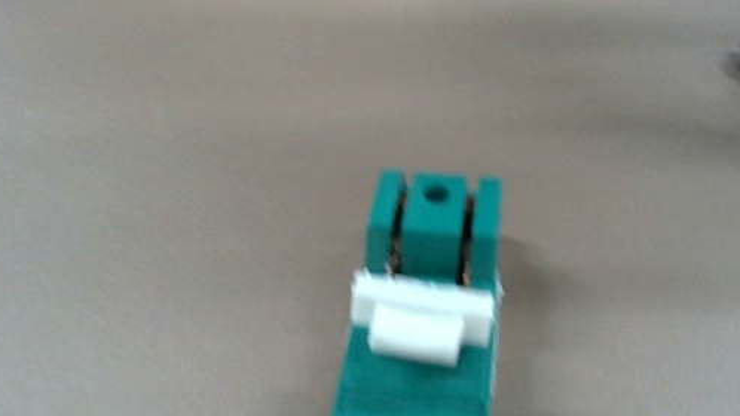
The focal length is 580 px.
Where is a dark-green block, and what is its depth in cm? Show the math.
Position in the image: (434, 214)
Edges: (402, 223), (463, 229)
Apparent size = √((463 - 402)² + (229 - 223)²) = 61 px
Actual size ≈ 1.9 cm
Depth = focal length · actual size / apparent size = 580 · 1.9 / 61 = 18.1 cm
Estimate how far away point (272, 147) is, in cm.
28.4
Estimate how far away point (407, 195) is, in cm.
19.1
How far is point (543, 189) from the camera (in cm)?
25.5
